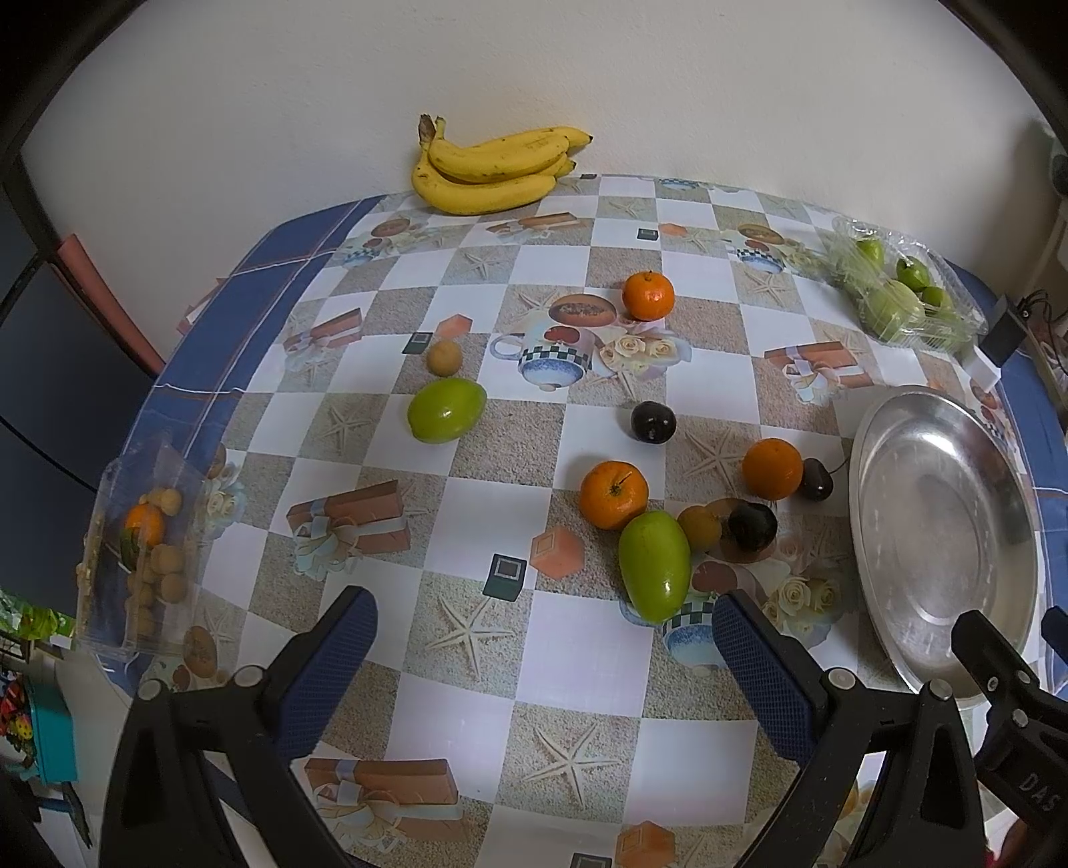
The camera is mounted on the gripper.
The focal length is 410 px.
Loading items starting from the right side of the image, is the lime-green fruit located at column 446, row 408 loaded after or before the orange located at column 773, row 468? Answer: After
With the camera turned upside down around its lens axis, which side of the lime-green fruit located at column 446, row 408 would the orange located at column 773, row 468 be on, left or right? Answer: Left
